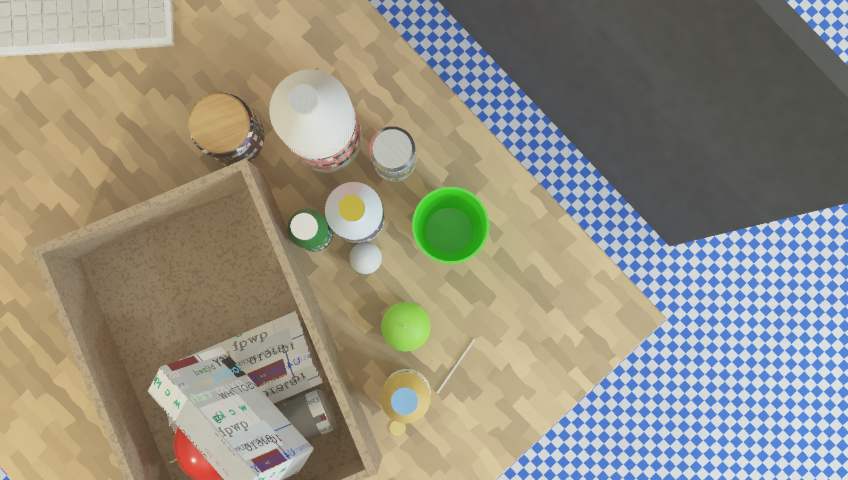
From the lens, the box at <229, 418> is about 4.8 ft away.
Along the camera's viewing axis, the bottle at <405, 395> is 4.8 ft out.
The photo places the spot at <191, 254> at a depth of 5.4 ft.
The camera's distance to the spot at <466, 200> comes out to 5.2 ft.
In camera coordinates, the spot at <398, 404> has a depth of 4.8 ft.
